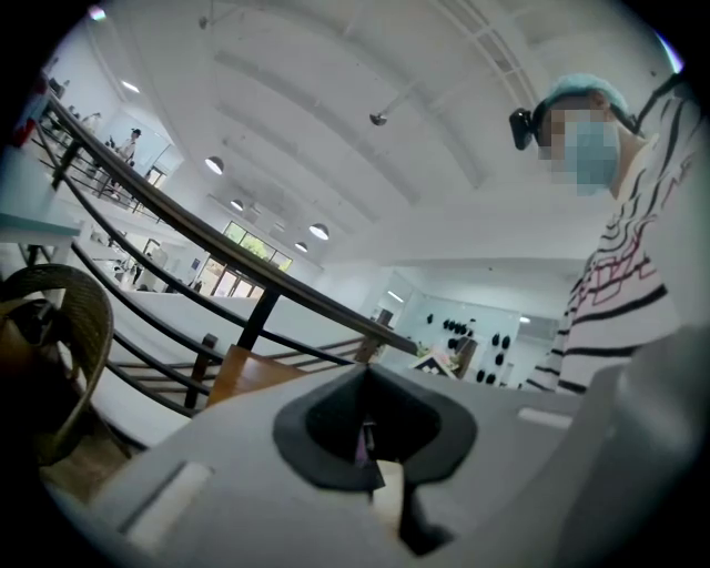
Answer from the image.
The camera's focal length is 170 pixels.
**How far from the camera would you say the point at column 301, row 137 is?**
The camera is 309 cm from the point at column 301, row 137.

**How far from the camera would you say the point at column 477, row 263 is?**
The camera is 211 cm from the point at column 477, row 263.

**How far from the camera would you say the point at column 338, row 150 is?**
The camera is 321 cm from the point at column 338, row 150.

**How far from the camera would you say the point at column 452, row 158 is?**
The camera is 241 cm from the point at column 452, row 158.

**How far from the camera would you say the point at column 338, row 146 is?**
The camera is 314 cm from the point at column 338, row 146.

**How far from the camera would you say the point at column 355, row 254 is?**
The camera is 454 cm from the point at column 355, row 254.

